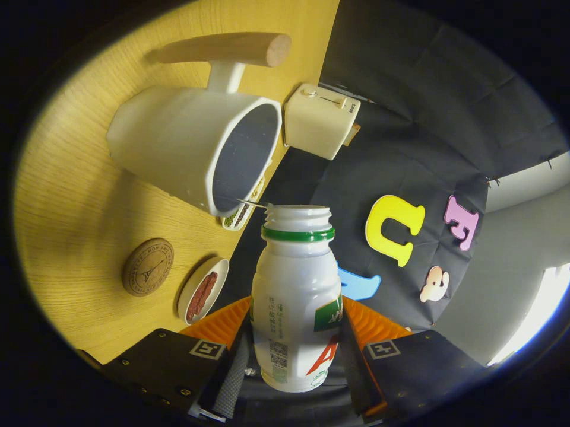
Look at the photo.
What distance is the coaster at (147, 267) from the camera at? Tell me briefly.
Depth: 18.2 centimetres.
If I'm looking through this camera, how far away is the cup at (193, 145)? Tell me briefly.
About 6.9 centimetres from the camera.
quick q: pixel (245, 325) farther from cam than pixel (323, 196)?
no
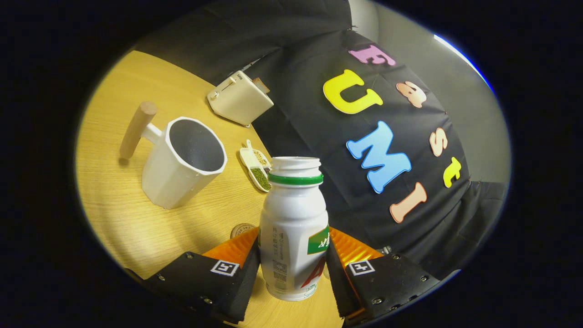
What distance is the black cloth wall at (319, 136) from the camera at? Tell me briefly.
Depth: 74.0 centimetres.
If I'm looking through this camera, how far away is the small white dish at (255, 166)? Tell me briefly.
About 42.3 centimetres from the camera.
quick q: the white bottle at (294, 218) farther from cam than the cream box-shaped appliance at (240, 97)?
no
